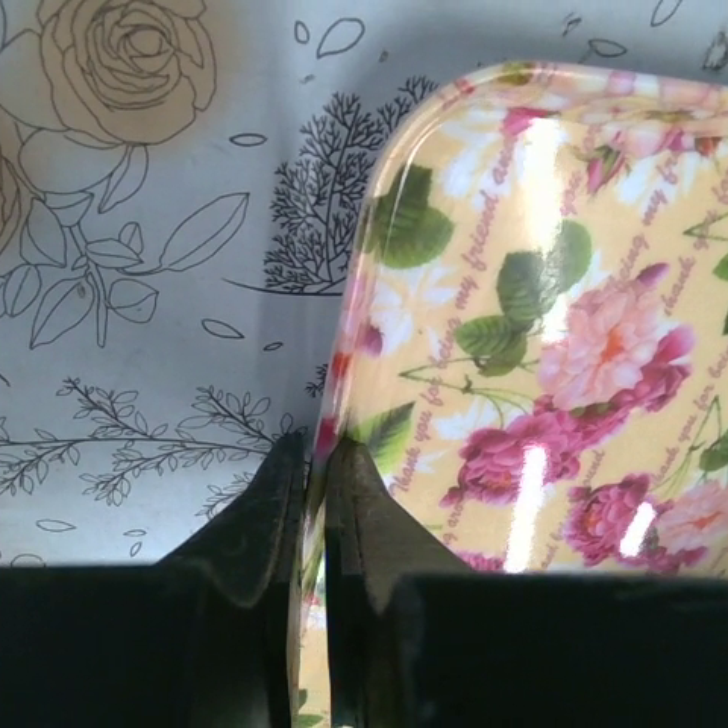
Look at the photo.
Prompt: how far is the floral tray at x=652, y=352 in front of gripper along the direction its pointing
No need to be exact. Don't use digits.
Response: two centimetres

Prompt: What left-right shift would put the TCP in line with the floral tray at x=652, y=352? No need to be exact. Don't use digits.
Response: right eight centimetres

